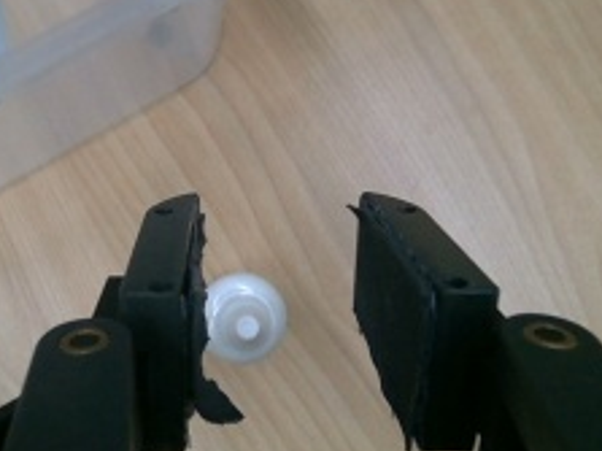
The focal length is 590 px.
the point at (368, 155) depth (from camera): 26 centimeters
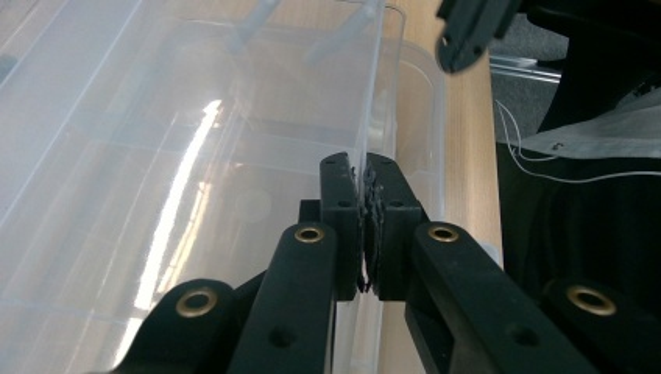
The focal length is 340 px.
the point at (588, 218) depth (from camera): 26 centimeters
